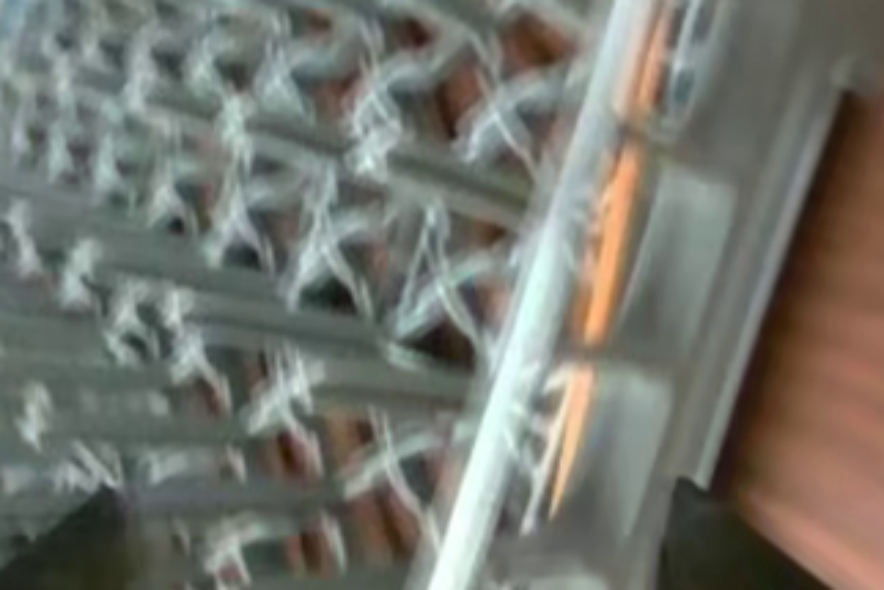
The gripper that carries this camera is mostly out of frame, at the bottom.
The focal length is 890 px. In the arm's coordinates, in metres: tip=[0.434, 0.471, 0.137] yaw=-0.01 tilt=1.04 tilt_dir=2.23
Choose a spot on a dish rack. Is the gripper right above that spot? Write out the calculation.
Dish rack: pixel (446, 6)
Where the gripper would land: (869, 545)
Gap right in the image ~ -0.093 m
Gap up in the image ~ 0.162 m
Image right, in the arm's axes = (cos(yaw), sin(yaw)) = (cos(-0.01), sin(-0.01)) = (1.000, -0.010)
Image up, in the arm's axes = (-sin(yaw), cos(yaw)) = (0.010, 1.000)
Move = gap right * image right + gap up * image up = -0.093 * (1.000, -0.010) + 0.162 * (0.010, 1.000) = (-0.091, 0.163) m
Target = tip + move = (0.434, 0.471) + (-0.091, 0.163) = (0.343, 0.634) m
Distance to move = sqrt((-0.091)**2 + 0.163**2) = 0.187 m
Lined up (within 0.02 m)? 0.187 >= 0.02, so no
